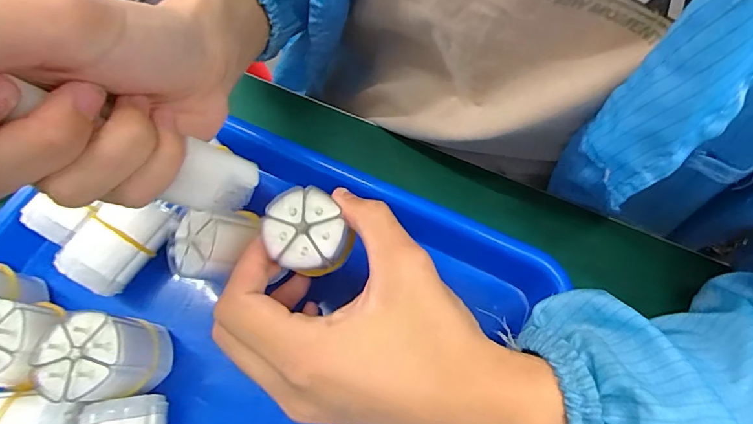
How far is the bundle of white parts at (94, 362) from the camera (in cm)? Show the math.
Opposite edges: (32, 358), (173, 358)
Actual size ≈ 7.1 cm
Size in pixels = 173 − 32 = 141 px
Focal length ≈ 440 px
Depth = focal length × actual size / size in pixels = 440 × 7.1 / 141 = 22.2 cm
